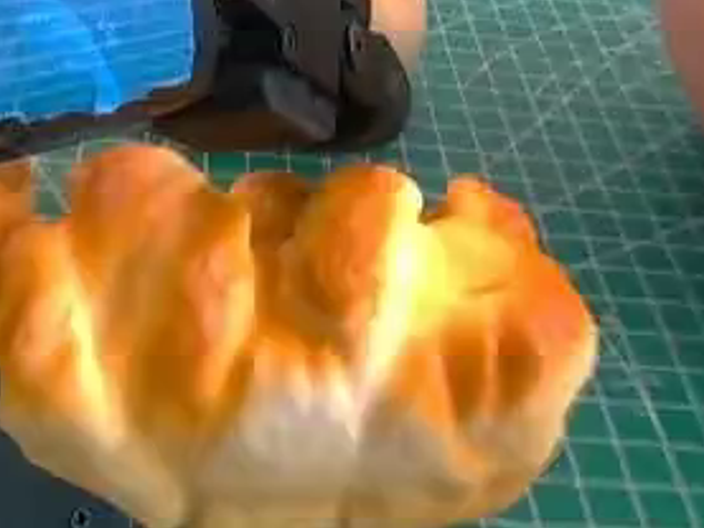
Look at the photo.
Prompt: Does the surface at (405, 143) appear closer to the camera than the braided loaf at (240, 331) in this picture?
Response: No.

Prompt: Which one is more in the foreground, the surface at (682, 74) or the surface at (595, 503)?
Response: The surface at (595, 503).

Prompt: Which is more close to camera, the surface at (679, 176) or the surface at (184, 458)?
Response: The surface at (184, 458).

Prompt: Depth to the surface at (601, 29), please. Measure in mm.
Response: 302 mm.

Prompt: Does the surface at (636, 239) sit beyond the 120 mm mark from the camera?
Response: Yes.

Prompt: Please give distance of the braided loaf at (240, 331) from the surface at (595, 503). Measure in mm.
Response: 80 mm.

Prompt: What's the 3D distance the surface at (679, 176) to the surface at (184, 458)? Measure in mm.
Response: 168 mm.

